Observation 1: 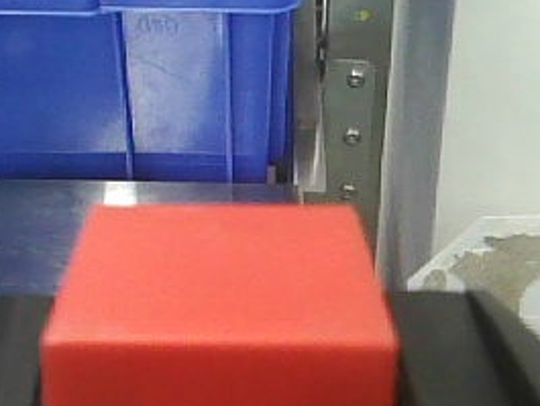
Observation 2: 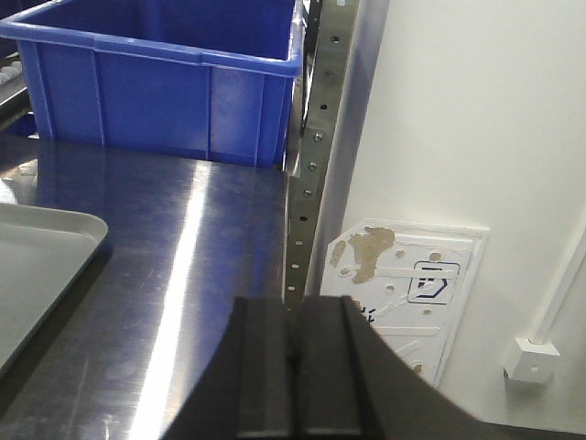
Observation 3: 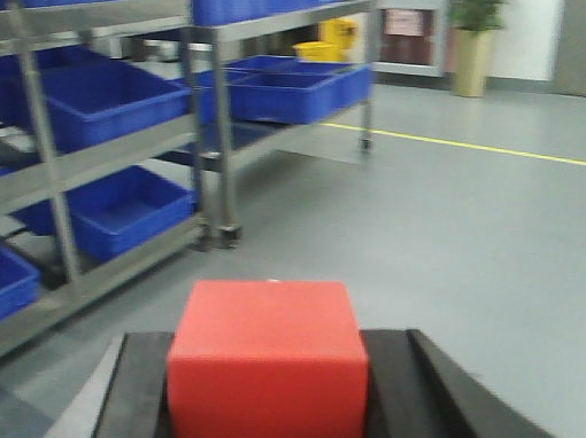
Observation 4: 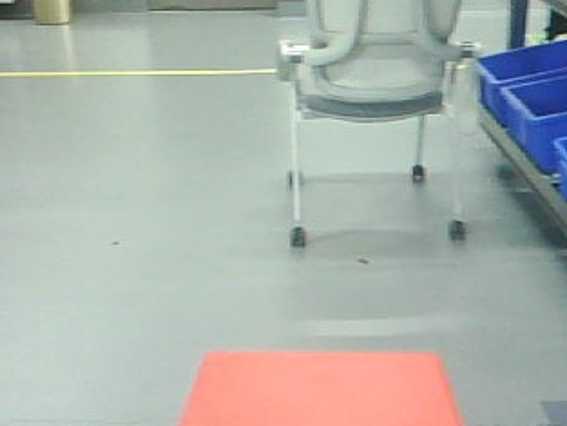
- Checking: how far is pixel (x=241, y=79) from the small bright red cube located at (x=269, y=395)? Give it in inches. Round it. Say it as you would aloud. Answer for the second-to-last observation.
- One hundred ten inches.
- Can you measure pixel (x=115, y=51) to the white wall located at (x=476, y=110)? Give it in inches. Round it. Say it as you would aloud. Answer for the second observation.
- Twenty-three inches.
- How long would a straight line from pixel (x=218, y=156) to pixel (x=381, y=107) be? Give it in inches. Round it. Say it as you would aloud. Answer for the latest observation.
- Thirty-seven inches.
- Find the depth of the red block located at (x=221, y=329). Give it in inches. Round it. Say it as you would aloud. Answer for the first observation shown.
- Three inches.
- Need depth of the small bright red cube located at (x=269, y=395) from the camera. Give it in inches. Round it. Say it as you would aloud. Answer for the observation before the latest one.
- Four inches.
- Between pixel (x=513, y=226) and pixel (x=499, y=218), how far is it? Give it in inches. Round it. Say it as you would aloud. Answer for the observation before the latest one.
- Four inches.
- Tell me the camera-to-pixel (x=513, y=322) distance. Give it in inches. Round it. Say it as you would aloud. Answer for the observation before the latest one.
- Seventy-four inches.
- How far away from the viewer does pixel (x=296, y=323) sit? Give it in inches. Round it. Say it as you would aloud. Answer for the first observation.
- Four inches.
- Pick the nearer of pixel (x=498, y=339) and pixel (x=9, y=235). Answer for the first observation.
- Pixel (x=498, y=339).
